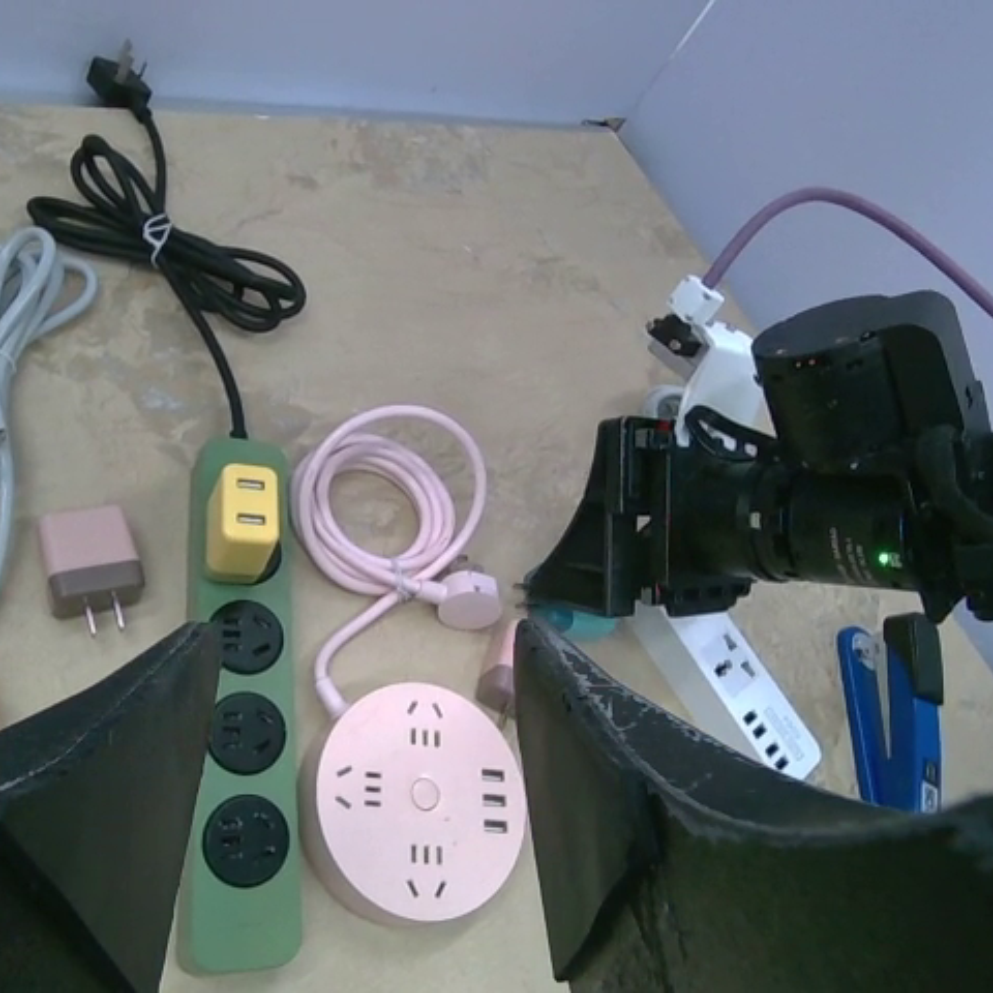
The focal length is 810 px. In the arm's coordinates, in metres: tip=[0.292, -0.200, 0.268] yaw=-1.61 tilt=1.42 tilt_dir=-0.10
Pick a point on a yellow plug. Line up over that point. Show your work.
Yellow plug: pixel (241, 507)
Spot straight below the gripper: (153, 859)
Offset right in the image ≈ 0.005 m
Offset up in the image ≈ 0.133 m
Image right, in the arm's axes = (cos(yaw), sin(yaw)) = (cos(-1.61), sin(-1.61)) = (-0.039, -0.999)
Image up, in the arm's axes = (-sin(yaw), cos(yaw)) = (0.999, -0.039)
Move = offset right × image right + offset up × image up = 0.005 × (-0.039, -0.999) + 0.133 × (0.999, -0.039) = (0.133, -0.010) m
Target = tip + move = (0.292, -0.200) + (0.133, -0.010) = (0.425, -0.210) m
Distance to move = √(0.133² + (-0.010)²) = 0.133 m
Lined up before the move (within 0.02 m)? 0.133 ≥ 0.02, so no
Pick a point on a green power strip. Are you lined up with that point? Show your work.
Green power strip: pixel (241, 898)
Spot straight below the gripper: (153, 859)
Offset right in the image ≈ 0.034 m
Offset up in the image ≈ -0.017 m
Image right, in the arm's axes = (cos(yaw), sin(yaw)) = (cos(-1.61), sin(-1.61)) = (-0.039, -0.999)
Image up, in the arm's axes = (-sin(yaw), cos(yaw)) = (0.999, -0.039)
Move = offset right × image right + offset up × image up = 0.034 × (-0.039, -0.999) + (-0.017) × (0.999, -0.039) = (-0.018, -0.033) m
Target = tip + move = (0.292, -0.200) + (-0.018, -0.033) = (0.274, -0.233) m
Distance to move = √((-0.018)² + (-0.033)²) = 0.038 m
Lined up (within 0.02 m)? 0.038 ≥ 0.02, so no
